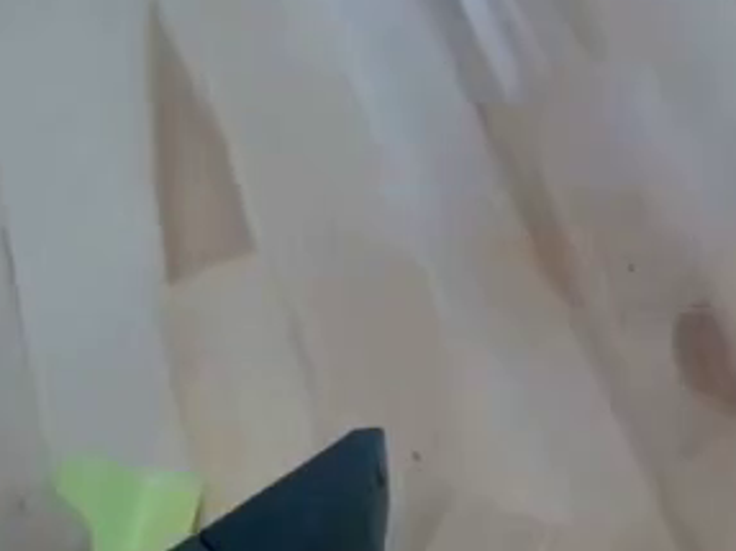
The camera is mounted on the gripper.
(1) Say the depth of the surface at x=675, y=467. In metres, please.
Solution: 0.221
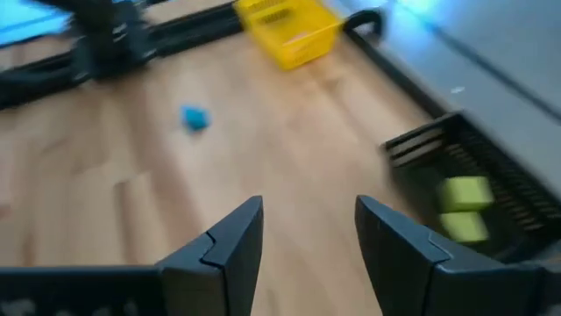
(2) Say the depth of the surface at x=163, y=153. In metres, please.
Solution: 0.376
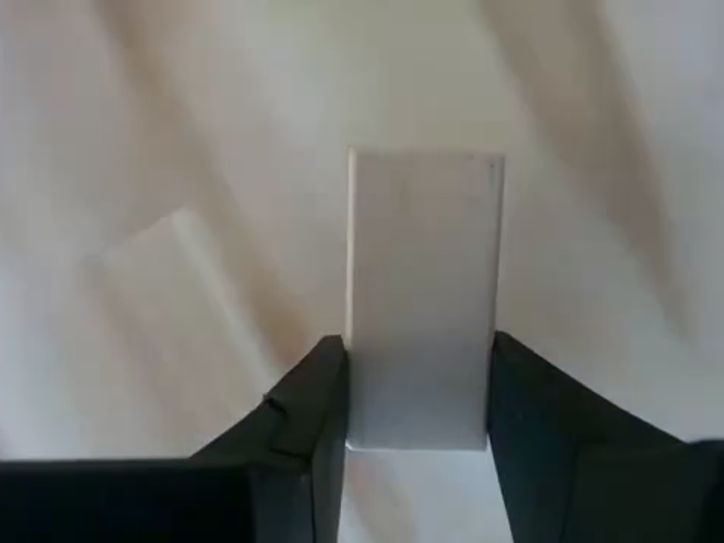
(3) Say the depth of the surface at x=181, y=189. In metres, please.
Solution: 0.141
